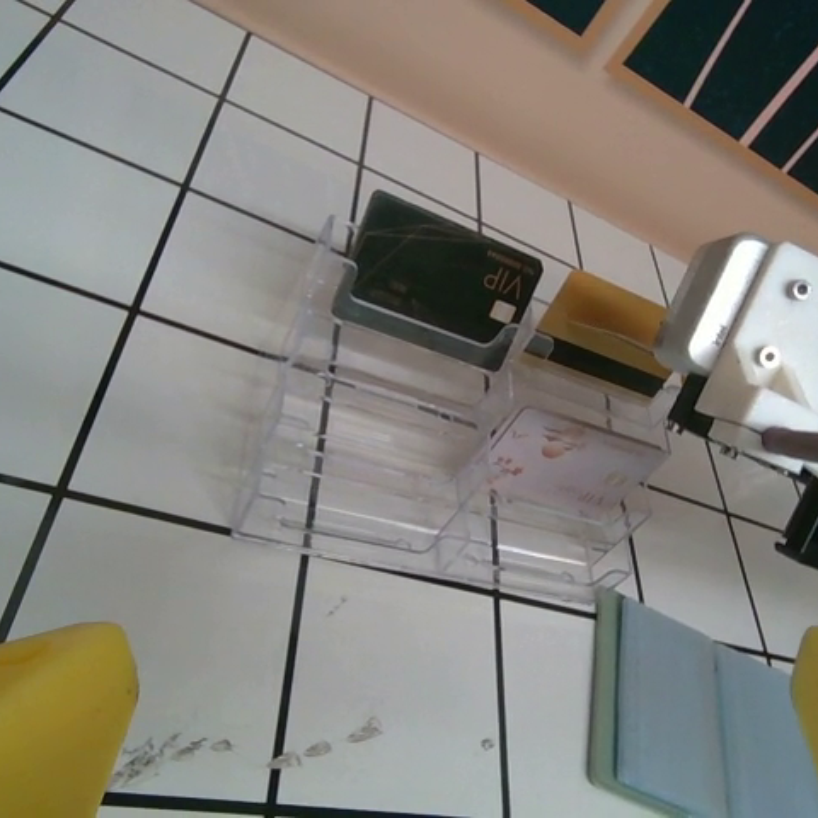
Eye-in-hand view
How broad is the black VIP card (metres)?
0.054 metres.
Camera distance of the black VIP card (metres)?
0.291 metres.
